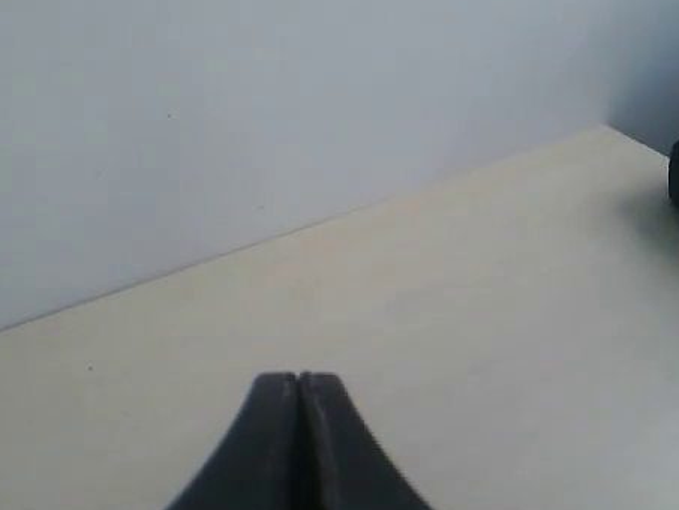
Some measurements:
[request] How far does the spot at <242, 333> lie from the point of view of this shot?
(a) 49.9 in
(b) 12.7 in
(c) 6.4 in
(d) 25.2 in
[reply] d
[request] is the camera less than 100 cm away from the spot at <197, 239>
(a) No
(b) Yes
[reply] b
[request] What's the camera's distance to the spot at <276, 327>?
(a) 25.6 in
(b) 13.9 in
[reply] a
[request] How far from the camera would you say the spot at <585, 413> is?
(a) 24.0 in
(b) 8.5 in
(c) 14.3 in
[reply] a
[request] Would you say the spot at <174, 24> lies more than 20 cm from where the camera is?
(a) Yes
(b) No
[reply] a
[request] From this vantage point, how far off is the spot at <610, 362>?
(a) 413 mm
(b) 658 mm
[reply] b
